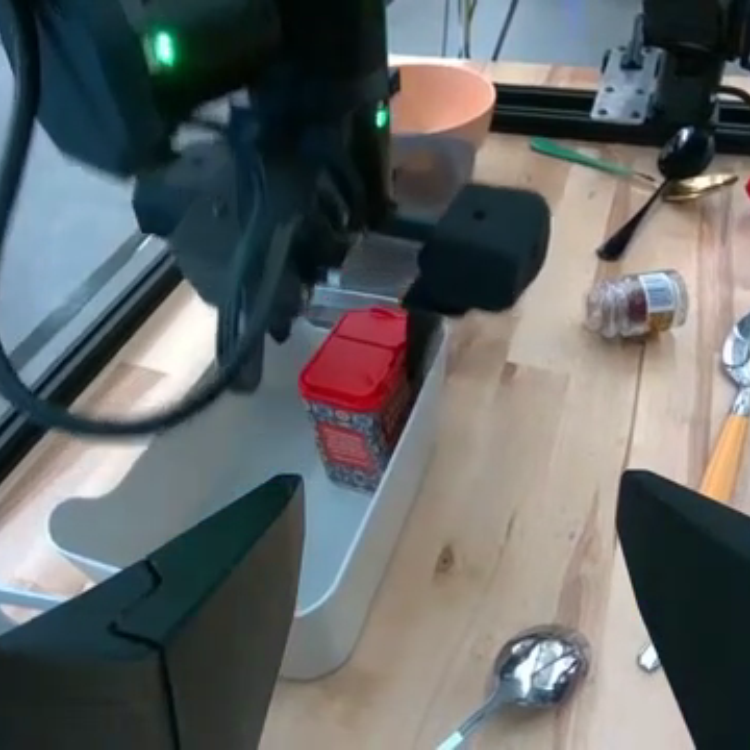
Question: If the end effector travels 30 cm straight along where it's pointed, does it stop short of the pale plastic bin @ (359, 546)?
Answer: No.

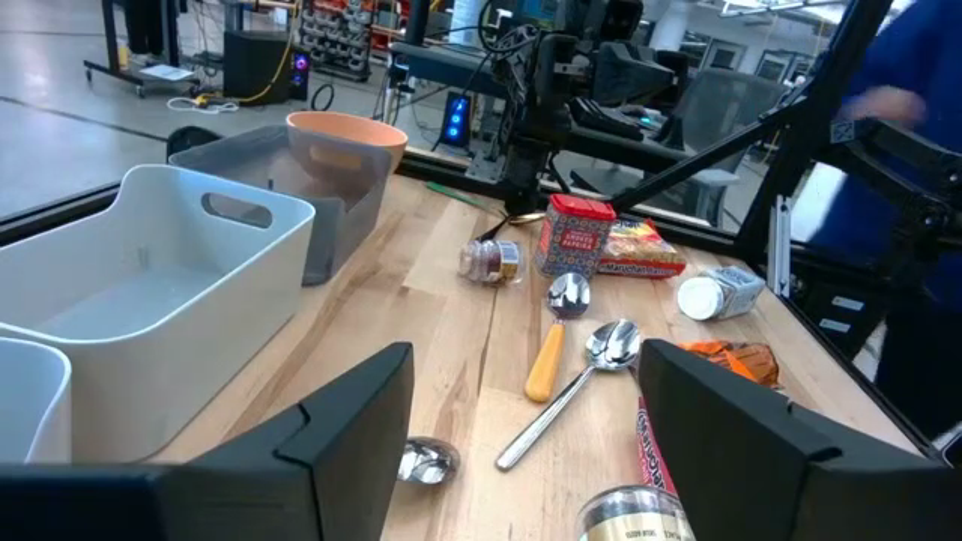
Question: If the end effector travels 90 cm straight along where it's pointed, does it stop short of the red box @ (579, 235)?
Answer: No.

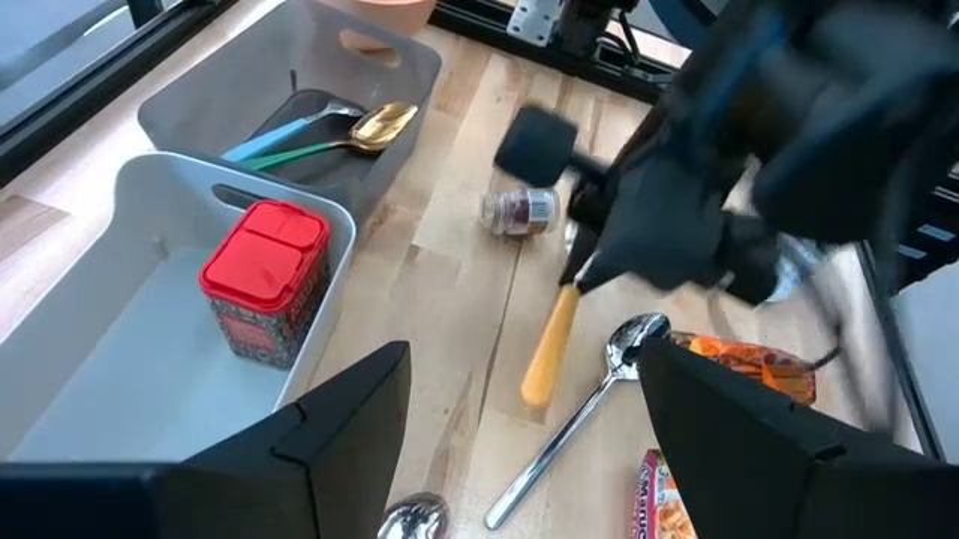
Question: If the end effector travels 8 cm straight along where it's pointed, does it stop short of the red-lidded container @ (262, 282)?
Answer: Yes.

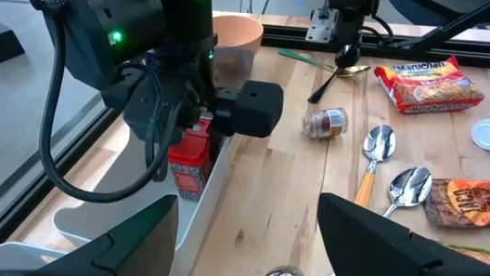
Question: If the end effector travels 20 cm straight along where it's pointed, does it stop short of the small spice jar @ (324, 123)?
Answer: Yes.

